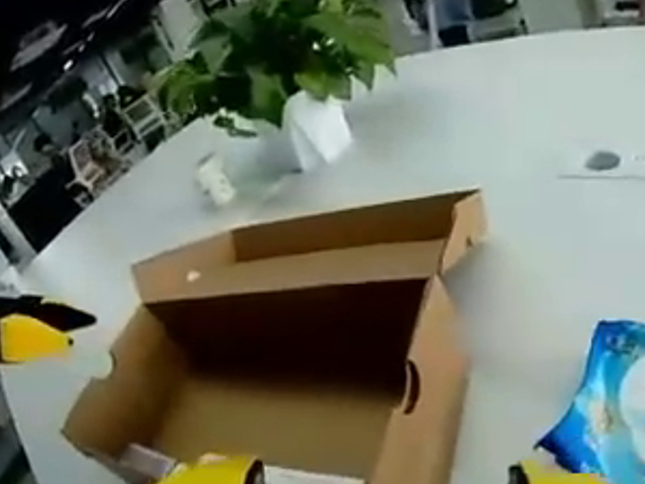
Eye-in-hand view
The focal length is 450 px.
How far into the scene is pixel (20, 226), counting from the camera? (Unit: inches) Answer: 83.9 inches
Give the 3D distance separating pixel (360, 37) and pixel (188, 343). (Unit: inches) Answer: 18.5 inches
hey which is further back, pixel (269, 235) or pixel (188, 343) Answer: pixel (269, 235)
Of pixel (132, 35) and pixel (360, 37), which one is farther from the camera? Answer: pixel (132, 35)
